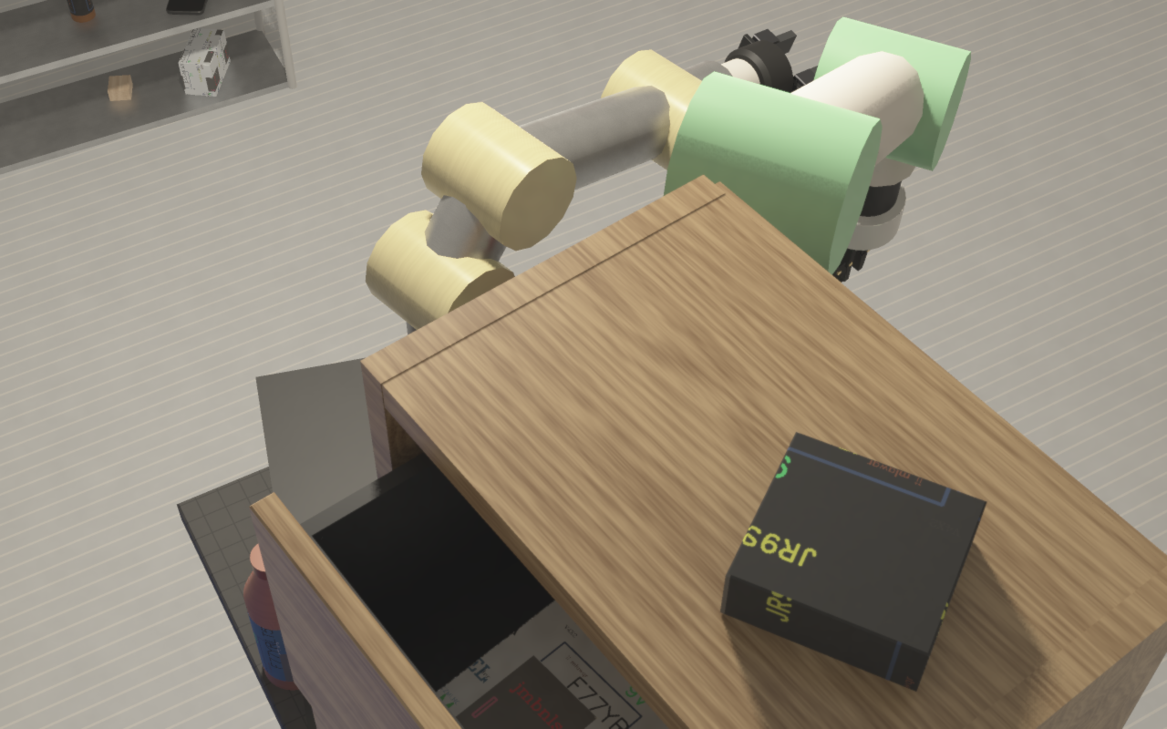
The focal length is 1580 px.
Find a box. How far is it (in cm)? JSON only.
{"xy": [852, 559], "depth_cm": 57.9}
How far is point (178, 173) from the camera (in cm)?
296.9
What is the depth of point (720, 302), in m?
0.70
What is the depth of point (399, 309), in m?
1.39
